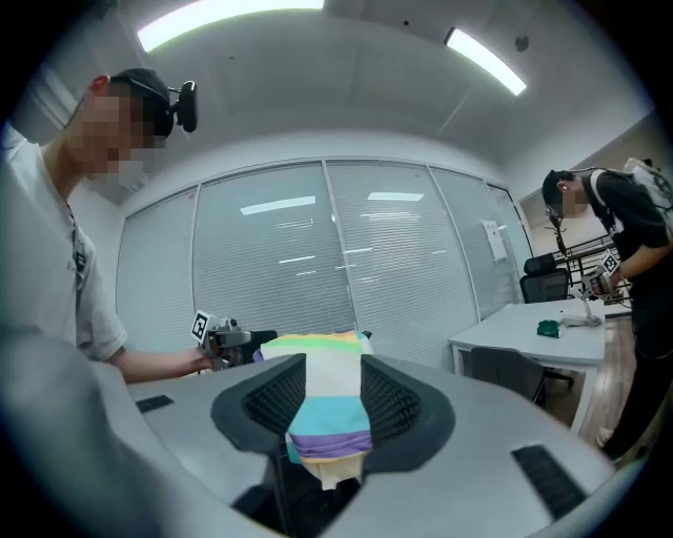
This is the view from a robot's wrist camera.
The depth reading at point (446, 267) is 1131 mm.
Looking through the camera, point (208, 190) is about 1002 mm away.
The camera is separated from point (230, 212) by 993 mm.
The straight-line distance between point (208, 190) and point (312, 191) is 872 mm.
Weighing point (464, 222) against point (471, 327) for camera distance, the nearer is point (471, 327).
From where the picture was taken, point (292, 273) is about 972 mm away.
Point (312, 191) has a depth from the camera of 1099 mm.
